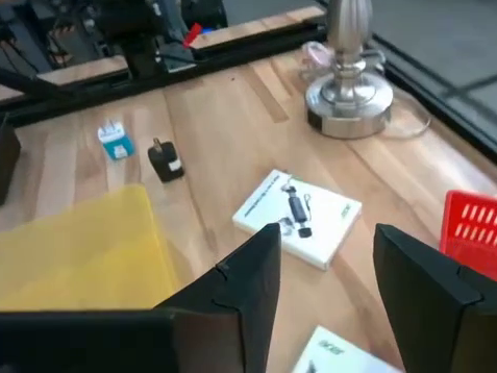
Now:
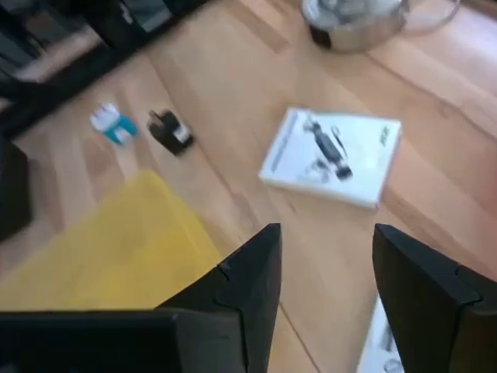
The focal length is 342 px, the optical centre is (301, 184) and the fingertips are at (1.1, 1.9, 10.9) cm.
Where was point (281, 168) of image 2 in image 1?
[253, 216]
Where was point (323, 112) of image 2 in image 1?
[301, 179]
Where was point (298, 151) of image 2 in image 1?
[271, 205]
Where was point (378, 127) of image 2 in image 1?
[343, 203]
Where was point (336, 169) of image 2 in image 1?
[299, 228]
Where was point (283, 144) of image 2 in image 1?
[260, 196]
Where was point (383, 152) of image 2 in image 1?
[342, 224]
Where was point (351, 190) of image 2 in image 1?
[308, 248]
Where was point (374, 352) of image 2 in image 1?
out of view
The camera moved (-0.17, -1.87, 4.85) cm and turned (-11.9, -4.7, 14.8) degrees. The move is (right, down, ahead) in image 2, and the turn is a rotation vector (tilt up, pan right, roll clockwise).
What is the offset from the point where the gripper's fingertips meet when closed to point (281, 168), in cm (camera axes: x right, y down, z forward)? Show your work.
In image 1: (253, 216)
Lens distortion: small
With the camera's turn undone = (253, 216) rotated by (11.9, 4.7, -14.8) degrees = (282, 153)
Parallax in y = 153 - 168 = -15 px
Pixels from centre = 153 - 184 = -31 px
Depth = (focal length * move down - pixels from centre * move ahead) / parallax = (342 * (-1.87) - (-31) * 4.85) / (-15) = (-639.54 - (-150.35)) / (-15) = -489.19 / (-15) = 32.6 cm
Right of the camera = (x - centre x) * depth / focal length = (281 - 301) * 32.6 / 342 = -1.9 cm
Down from the camera = (y - centre y) * depth / focal length = (168 - 184) * 32.6 / 342 = -1.5 cm
From the fingertips = (right, down, depth) - fingertips = (-1.9, -1.5, 32.6) - (1.1, 1.9, 10.9) = (-3.0, -3.4, 21.7) cm
Between the fingers? no
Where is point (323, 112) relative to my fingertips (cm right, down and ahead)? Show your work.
In image 1: (301, 179)
Lens distortion: small
With the camera's turn undone = (301, 179) rotated by (11.9, 4.7, -14.8) degrees = (319, 104)
Parallax in y = 104 - 112 = -8 px, too small to triangulate
Depth ≈ 36.1 cm
Right of the camera = (x - centre x) * depth / focal length = (323 - 301) * 36.1 / 342 = 2.3 cm
Down from the camera = (y - centre y) * depth / focal length = (112 - 184) * 36.1 / 342 = -7.6 cm
From the fingertips = (right, down, depth) - fingertips = (2.3, -7.6, 36.1) - (1.1, 1.9, 10.9) = (1.2, -9.5, 25.2) cm
Between the fingers? no
